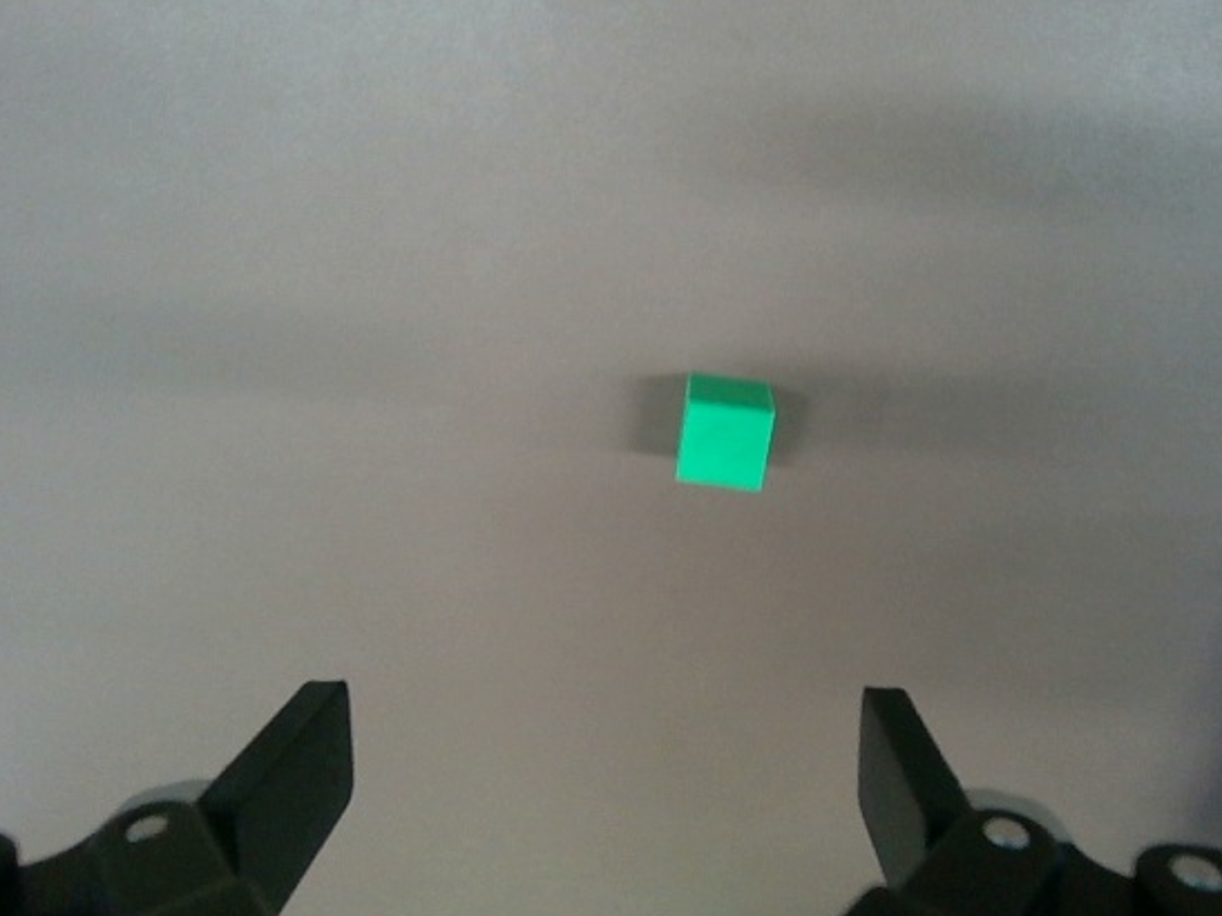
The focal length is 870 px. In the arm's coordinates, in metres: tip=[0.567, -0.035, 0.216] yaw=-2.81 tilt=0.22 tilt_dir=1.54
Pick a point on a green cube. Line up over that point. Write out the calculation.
Green cube: at (722, 434)
Going straight down, the gripper lands at: (676, 414)
Error right in the picture ≈ 0.020 m
Error up in the picture ≈ 0.002 m
Picture right, in the arm's axes = (cos(yaw), sin(yaw)) = (cos(-2.81), sin(-2.81)) = (-0.946, -0.326)
Picture up, in the arm's axes = (-sin(yaw), cos(yaw)) = (0.326, -0.946)
Move = error right × picture right + error up × picture up = 0.020 × (-0.946, -0.326) + 0.002 × (0.326, -0.946) = (-0.018, -0.008) m
New position = tip + move = (0.567, -0.035) + (-0.018, -0.008) = (0.549, -0.043) m
Distance to move = √((-0.018)² + (-0.008)²) = 0.01970 m
Lined up already (within 0.02 m)? 0.01970 < 0.02, so yes
